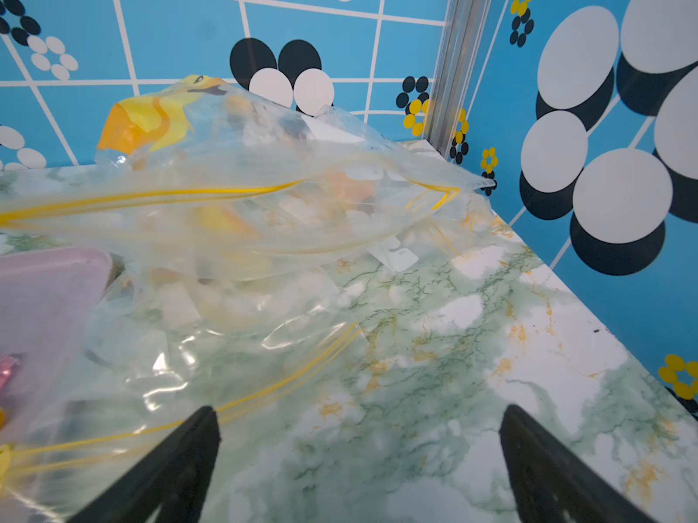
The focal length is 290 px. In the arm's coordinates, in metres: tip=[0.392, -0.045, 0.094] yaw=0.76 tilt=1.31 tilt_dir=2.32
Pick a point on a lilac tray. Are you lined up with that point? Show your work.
Lilac tray: at (10, 303)
Spot straight below the gripper: (341, 488)
Gap right in the picture ≈ -0.234 m
Gap up in the picture ≈ 0.090 m
Picture right, in the arm's axes = (cos(yaw), sin(yaw)) = (cos(0.76), sin(0.76)) = (0.725, 0.689)
Picture up, in the arm's axes = (-sin(yaw), cos(yaw)) = (-0.689, 0.725)
Move = gap right * picture right + gap up * picture up = -0.234 * (0.725, 0.689) + 0.090 * (-0.689, 0.725) = (-0.232, -0.096) m
New position = tip + move = (0.392, -0.045) + (-0.232, -0.096) = (0.160, -0.141) m
Distance to move = sqrt((-0.232)^2 + (-0.096)^2) = 0.251 m
Lined up (within 0.02 m)? 0.251 >= 0.02, so no
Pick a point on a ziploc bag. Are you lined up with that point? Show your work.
Ziploc bag: at (162, 360)
Spot straight below the gripper: (341, 488)
Gap right in the picture ≈ -0.116 m
Gap up in the picture ≈ 0.058 m
Picture right, in the arm's axes = (cos(yaw), sin(yaw)) = (cos(0.76), sin(0.76)) = (0.725, 0.689)
Picture up, in the arm's axes = (-sin(yaw), cos(yaw)) = (-0.689, 0.725)
Move = gap right * picture right + gap up * picture up = -0.116 * (0.725, 0.689) + 0.058 * (-0.689, 0.725) = (-0.124, -0.038) m
New position = tip + move = (0.392, -0.045) + (-0.124, -0.038) = (0.268, -0.083) m
Distance to move = sqrt((-0.124)^2 + (-0.038)^2) = 0.130 m
Lined up (within 0.02 m)? 0.130 >= 0.02, so no
